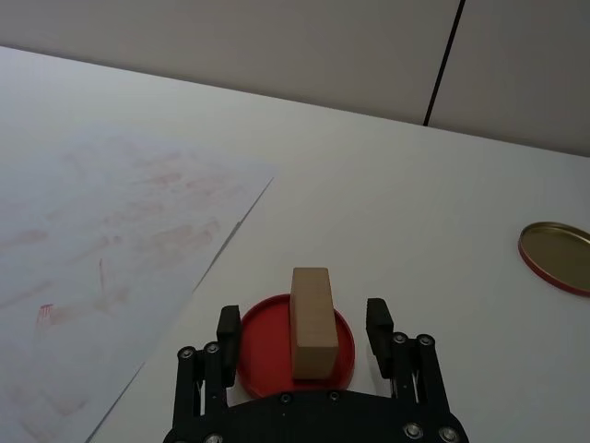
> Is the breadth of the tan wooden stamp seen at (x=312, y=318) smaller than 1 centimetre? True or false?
false
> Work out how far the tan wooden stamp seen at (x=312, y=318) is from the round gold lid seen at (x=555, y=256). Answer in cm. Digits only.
19.6
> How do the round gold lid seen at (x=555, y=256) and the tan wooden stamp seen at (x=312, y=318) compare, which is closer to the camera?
tan wooden stamp
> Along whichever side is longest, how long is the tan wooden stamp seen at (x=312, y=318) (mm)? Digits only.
55
